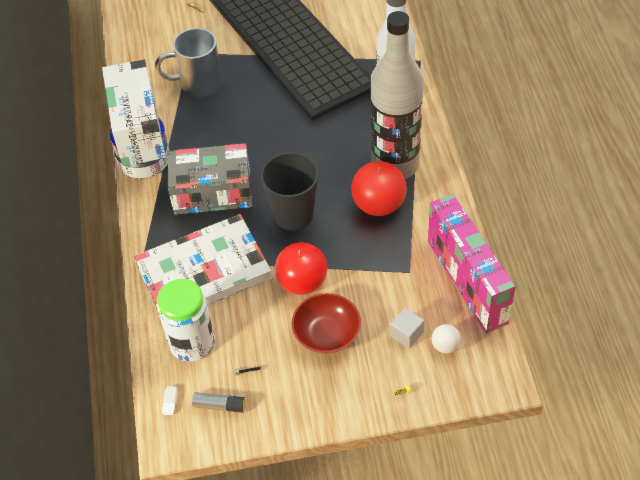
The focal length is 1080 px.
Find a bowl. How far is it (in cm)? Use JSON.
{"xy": [326, 323], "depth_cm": 153.5}
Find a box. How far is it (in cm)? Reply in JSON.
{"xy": [470, 263], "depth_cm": 147.2}
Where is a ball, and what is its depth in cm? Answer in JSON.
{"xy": [446, 338], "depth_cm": 147.4}
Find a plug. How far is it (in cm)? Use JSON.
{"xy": [170, 400], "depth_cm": 146.7}
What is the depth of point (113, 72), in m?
1.644
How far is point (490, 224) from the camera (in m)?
2.590
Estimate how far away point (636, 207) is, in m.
2.600
